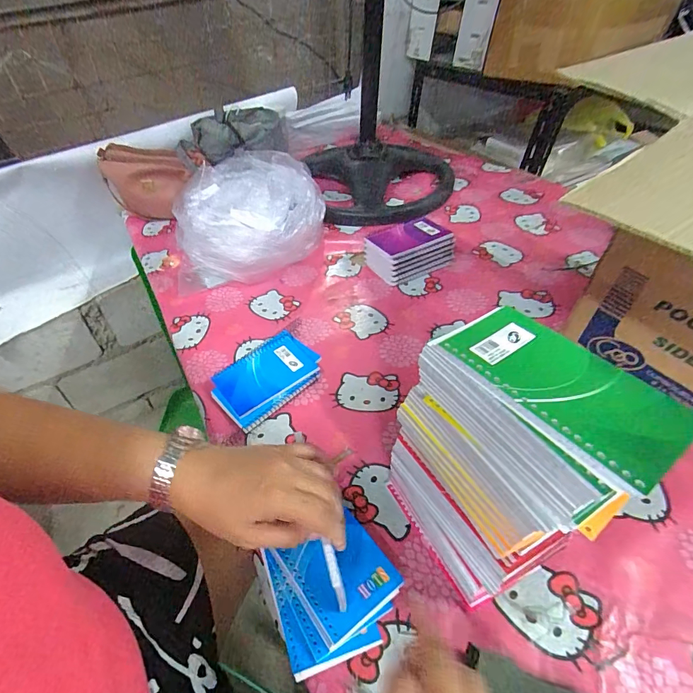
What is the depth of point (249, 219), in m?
0.691
